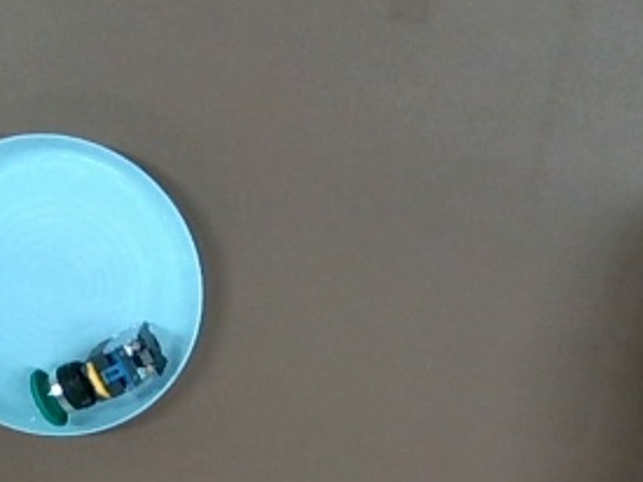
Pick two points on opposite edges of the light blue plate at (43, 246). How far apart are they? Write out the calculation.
Actual size ≈ 18.4 cm
Edges: (51, 136), (51, 434)
Apparent size = 434 - 136 = 298 px
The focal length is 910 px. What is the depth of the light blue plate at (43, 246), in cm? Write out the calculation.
Depth = focal length * actual size / apparent size = 910 * 18.4 / 298 = 56.2 cm
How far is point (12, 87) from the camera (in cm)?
54.6
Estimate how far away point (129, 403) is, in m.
0.575
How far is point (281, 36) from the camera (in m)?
0.536
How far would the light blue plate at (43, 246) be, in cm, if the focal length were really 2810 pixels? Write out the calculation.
Depth = focal length * actual size / apparent size = 2810 * 18.4 / 298 = 173.5 cm
